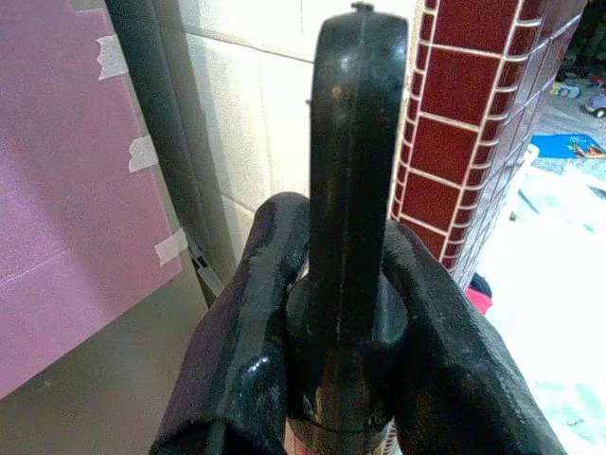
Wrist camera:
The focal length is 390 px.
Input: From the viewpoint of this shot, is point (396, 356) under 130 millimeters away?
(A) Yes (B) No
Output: A
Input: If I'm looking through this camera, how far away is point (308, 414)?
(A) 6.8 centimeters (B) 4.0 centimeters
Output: A
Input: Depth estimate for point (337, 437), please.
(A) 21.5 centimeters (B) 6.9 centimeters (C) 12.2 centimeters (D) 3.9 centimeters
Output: B
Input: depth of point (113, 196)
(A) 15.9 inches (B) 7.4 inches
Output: A
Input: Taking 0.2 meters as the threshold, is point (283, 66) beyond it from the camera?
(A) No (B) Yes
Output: B
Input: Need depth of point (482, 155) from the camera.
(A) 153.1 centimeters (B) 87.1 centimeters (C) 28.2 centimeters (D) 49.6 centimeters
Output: C
